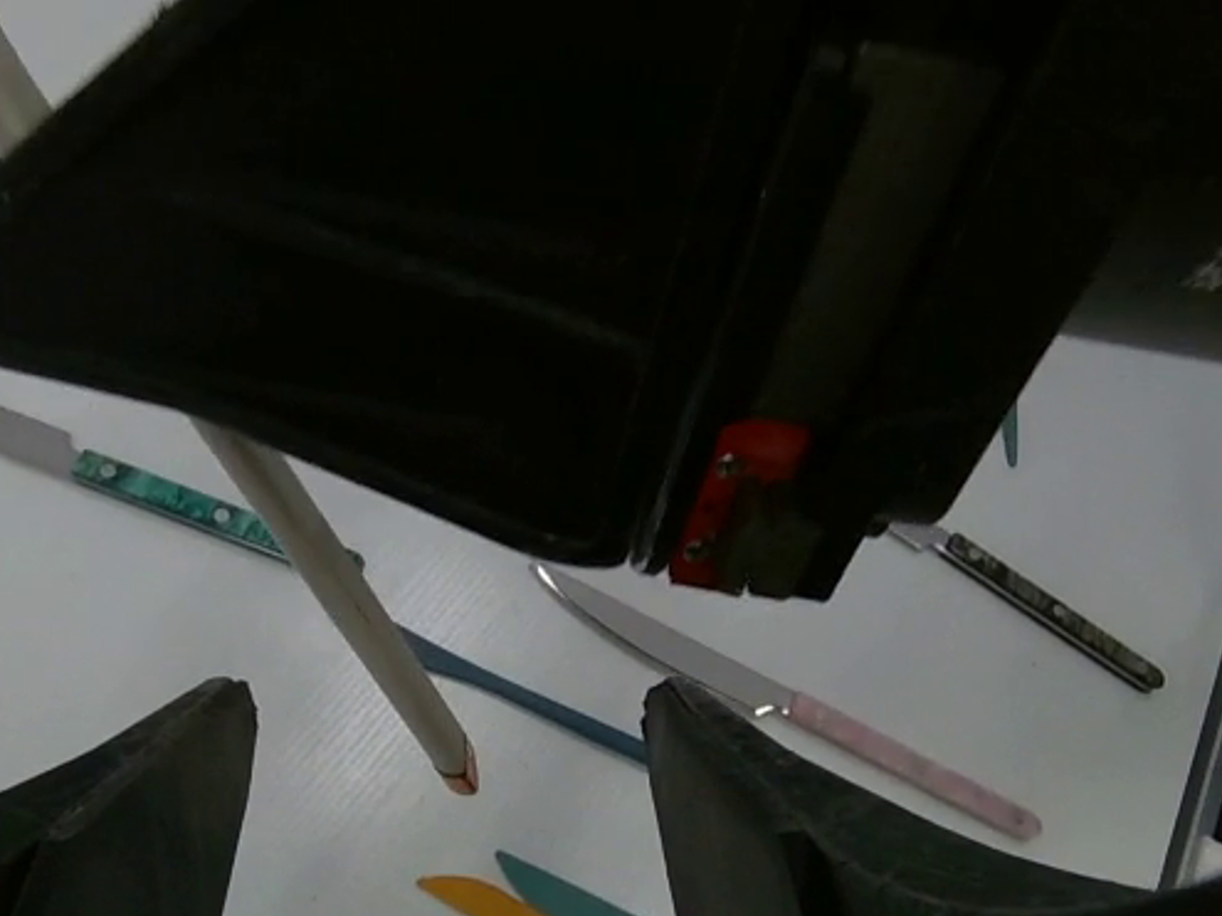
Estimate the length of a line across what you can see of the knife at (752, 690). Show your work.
Physical size ≈ 22.6 cm
Opposite edges: (547, 589), (1038, 833)
Size in pixels = √((1038 − 547)² + (833 − 589)²) = 548 px
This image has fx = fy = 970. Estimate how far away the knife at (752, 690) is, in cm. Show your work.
Depth = focal length × physical size ÷ size in pixels = 970 × 22.6 ÷ 548 = 40.0 cm
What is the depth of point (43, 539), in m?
0.354
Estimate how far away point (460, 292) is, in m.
0.087
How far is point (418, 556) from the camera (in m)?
0.386
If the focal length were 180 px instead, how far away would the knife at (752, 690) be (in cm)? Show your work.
Depth = focal length × physical size ÷ size in pixels = 180 × 22.6 ÷ 548 = 7.4 cm
